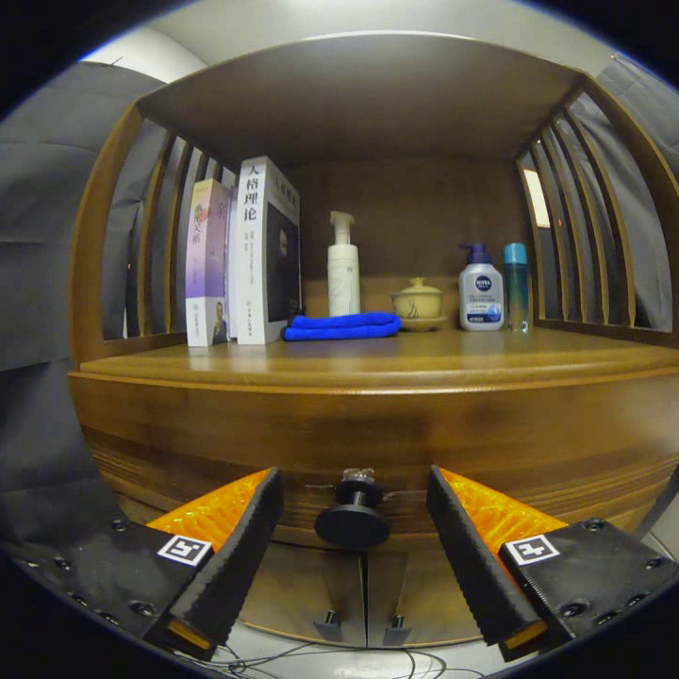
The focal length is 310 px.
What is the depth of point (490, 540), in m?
0.08
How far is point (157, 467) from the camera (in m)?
0.19
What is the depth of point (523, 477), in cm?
15.4
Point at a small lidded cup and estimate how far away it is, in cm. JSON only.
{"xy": [419, 302], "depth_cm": 40.3}
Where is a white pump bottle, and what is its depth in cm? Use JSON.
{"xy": [343, 267], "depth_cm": 40.1}
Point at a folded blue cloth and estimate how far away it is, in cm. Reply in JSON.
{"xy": [342, 326], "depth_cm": 35.5}
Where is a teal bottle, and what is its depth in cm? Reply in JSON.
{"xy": [516, 283], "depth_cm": 39.3}
